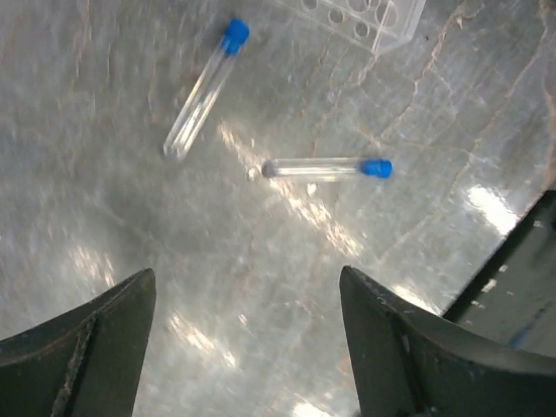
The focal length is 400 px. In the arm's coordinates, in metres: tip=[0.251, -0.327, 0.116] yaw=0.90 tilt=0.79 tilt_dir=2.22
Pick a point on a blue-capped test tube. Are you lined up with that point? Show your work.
Blue-capped test tube: at (211, 82)
Going straight down, the gripper lands at: (209, 237)
Error right in the image ~ 0.002 m
Error up in the image ~ 0.094 m
Image right, in the arm's axes = (cos(yaw), sin(yaw)) = (cos(0.90), sin(0.90)) = (0.622, 0.783)
Image up, in the arm's axes = (-sin(yaw), cos(yaw)) = (-0.783, 0.622)
Move = error right * image right + error up * image up = 0.002 * (0.622, 0.783) + 0.094 * (-0.783, 0.622) = (-0.072, 0.060) m
Goal = tip + move = (0.251, -0.327) + (-0.072, 0.060) = (0.179, -0.267) m
Length of the move = sqrt((-0.072)**2 + 0.060**2) = 0.094 m
Lined up (within 0.02 m)? 0.094 >= 0.02, so no
